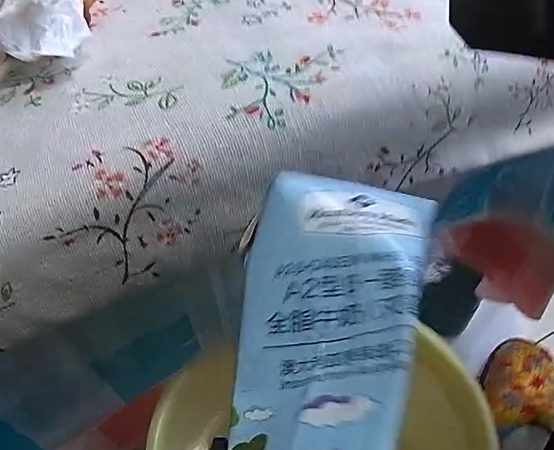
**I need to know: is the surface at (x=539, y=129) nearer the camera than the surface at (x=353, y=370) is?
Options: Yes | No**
No

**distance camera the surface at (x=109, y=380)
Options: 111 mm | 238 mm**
238 mm

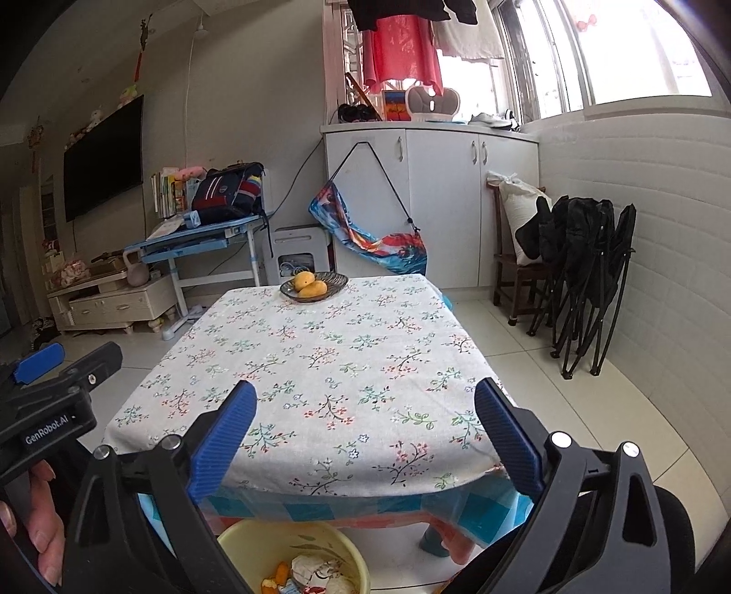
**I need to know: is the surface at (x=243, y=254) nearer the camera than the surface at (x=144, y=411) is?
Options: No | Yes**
No

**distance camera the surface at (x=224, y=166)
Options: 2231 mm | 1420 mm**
1420 mm

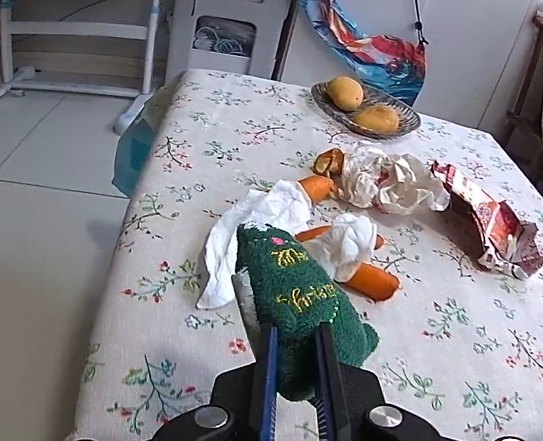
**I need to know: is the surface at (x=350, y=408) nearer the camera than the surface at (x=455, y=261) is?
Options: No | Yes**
Yes

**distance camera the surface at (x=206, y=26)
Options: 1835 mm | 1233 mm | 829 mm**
1233 mm

